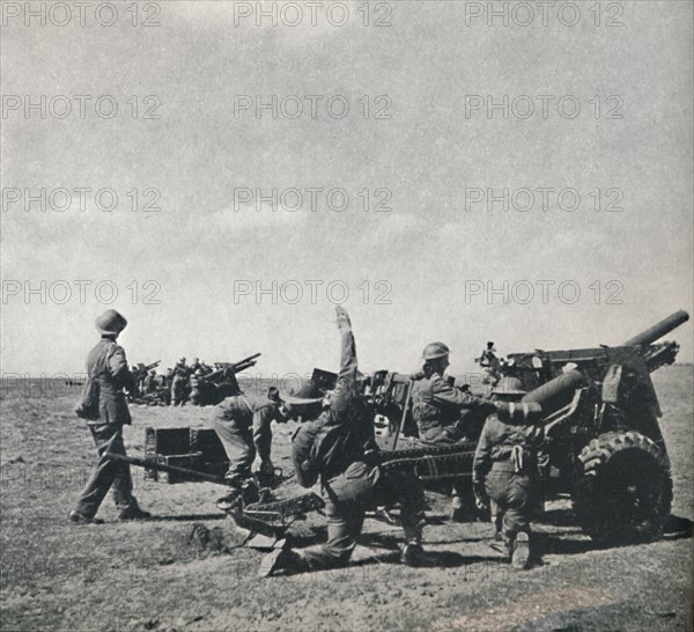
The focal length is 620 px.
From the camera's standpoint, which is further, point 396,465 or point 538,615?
point 396,465

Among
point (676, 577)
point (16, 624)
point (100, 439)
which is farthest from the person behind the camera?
point (100, 439)

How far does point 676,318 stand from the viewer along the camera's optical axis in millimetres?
7180

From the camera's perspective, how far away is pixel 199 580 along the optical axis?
5.65m

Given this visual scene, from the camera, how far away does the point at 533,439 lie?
6254 mm

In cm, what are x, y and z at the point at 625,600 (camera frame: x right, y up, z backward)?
(247, -252, -552)

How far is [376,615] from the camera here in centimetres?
511

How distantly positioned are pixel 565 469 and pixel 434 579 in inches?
78.5

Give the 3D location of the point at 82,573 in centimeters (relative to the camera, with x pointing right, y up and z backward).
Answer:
(-246, -239, -578)

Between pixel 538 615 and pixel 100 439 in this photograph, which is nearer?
pixel 538 615

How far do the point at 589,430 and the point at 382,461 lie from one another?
7.75 feet

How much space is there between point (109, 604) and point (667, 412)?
14.6 metres

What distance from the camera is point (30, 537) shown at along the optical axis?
21.6 feet

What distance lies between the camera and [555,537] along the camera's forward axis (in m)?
6.96

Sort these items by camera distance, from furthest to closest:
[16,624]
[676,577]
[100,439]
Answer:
1. [100,439]
2. [676,577]
3. [16,624]

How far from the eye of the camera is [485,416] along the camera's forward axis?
7754 millimetres

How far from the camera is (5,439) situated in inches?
504

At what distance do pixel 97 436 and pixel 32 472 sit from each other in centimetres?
344

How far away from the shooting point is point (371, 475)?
19.7 feet

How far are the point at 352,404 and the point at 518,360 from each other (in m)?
2.56

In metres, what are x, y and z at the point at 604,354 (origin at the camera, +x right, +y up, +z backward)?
(2.88, -0.43, -6.95)

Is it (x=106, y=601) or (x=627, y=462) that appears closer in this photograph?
(x=106, y=601)

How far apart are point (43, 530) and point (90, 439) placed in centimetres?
710
